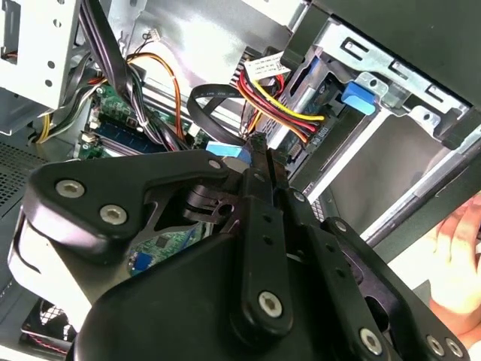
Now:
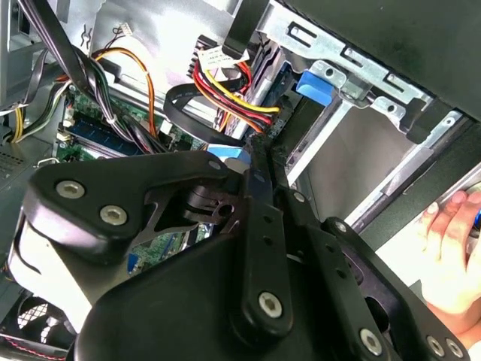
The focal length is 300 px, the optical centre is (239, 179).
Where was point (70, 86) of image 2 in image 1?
[97, 89]
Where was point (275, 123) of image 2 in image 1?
[320, 131]
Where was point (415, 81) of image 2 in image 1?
[456, 92]
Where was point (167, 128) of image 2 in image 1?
[196, 131]
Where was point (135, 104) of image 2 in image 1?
[159, 108]
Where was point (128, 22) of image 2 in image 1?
[157, 28]
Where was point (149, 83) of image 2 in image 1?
[176, 88]
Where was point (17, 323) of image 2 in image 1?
[40, 321]
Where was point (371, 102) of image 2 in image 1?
[408, 111]
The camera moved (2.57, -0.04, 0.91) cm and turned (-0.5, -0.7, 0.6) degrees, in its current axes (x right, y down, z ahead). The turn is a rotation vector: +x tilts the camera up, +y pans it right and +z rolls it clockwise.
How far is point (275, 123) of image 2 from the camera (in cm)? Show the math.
Match in image 1: (320, 131)
Lens distortion: small
Without the rotation = (320, 131) rotated by (0.5, 0.7, -0.6) degrees = (324, 127)
Disparity in x = 324 - 275 = 49 px
Pixels from centre = 324 - 239 = 85 px
Depth = (focal length · move right - pixels from centre · move ahead) / disparity = (300 · 2.57 - 85 · 0.91) / 49 = (771 - 77.35) / 49 = 693.65 / 49 = 14.2 cm
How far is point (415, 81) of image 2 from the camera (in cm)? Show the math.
Match in image 1: (456, 92)
Lens distortion: small
Without the rotation = (456, 92) rotated by (0.5, 0.7, -0.6) degrees = (461, 86)
Disparity in x = 461 - 415 = 46 px
Pixels from centre = 461 - 239 = 222 px
Depth = (focal length · move right - pixels from centre · move ahead) / disparity = (300 · 2.57 - 222 · 0.91) / 46 = (771 - 202.02) / 46 = 568.98 / 46 = 12.4 cm
